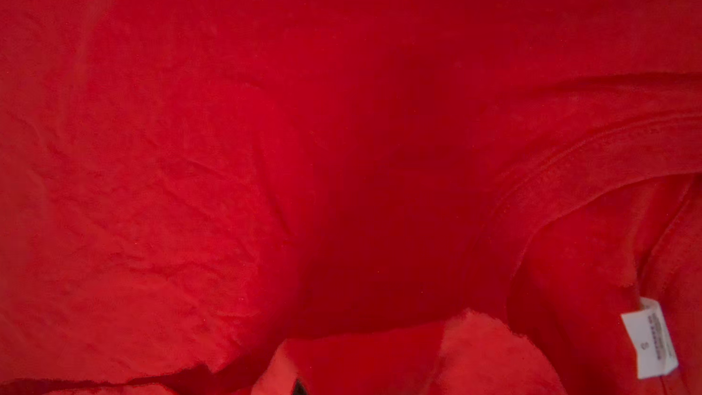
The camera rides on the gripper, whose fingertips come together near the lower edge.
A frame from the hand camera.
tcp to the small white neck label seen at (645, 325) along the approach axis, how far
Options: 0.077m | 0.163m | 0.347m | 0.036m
0.036m
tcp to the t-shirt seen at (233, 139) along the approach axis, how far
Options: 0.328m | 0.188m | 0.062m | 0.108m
0.108m
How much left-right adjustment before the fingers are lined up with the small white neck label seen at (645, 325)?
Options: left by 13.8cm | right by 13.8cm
right by 13.8cm
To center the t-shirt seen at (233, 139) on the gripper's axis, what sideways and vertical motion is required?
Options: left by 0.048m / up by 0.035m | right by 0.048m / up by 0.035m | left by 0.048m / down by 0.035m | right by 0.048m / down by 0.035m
left by 0.048m / up by 0.035m
